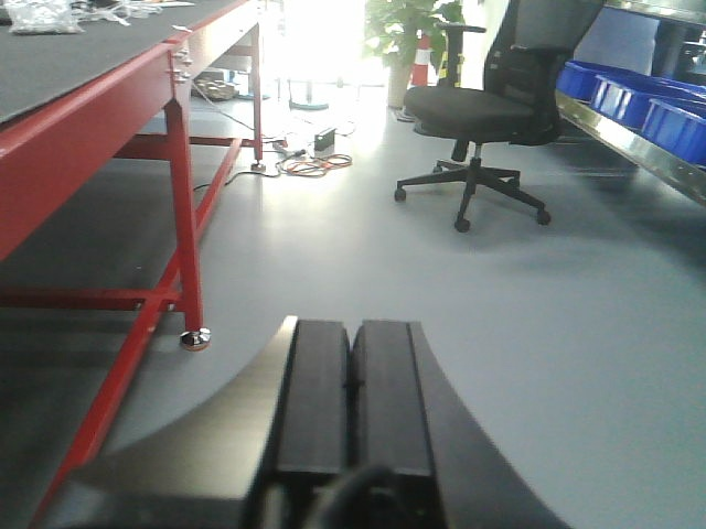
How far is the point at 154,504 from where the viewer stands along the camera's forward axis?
6.2 cm

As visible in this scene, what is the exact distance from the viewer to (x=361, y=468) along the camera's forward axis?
79 mm

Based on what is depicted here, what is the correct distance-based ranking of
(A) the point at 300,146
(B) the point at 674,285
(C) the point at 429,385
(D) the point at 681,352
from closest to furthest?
1. (C) the point at 429,385
2. (D) the point at 681,352
3. (B) the point at 674,285
4. (A) the point at 300,146

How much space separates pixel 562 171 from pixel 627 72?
55.8cm

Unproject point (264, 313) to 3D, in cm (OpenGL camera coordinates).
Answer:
(-22.0, -21.4, -158.5)

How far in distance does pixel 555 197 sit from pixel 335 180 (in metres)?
1.005

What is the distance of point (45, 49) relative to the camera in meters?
1.014

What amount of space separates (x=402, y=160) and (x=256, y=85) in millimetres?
841

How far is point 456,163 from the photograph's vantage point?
248.2 cm

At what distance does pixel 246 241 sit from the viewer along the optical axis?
1.961 metres

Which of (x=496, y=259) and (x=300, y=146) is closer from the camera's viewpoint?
(x=496, y=259)

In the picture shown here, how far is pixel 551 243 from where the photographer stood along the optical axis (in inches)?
81.99

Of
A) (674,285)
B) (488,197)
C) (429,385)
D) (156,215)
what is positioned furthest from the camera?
(488,197)

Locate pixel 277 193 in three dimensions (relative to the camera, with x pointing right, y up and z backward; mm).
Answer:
(-271, 204, -2369)

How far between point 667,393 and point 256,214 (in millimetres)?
1480

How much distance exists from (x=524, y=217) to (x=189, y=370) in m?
1.528

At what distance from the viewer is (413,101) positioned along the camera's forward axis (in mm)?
2199

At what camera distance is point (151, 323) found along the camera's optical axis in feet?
4.340

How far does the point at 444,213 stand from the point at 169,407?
1.397m

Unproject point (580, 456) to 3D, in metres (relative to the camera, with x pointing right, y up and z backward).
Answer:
(0.521, -0.469, -1.188)

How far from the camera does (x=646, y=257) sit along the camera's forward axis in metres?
2.029

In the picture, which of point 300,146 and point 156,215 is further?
point 300,146

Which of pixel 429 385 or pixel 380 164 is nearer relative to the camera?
pixel 429 385
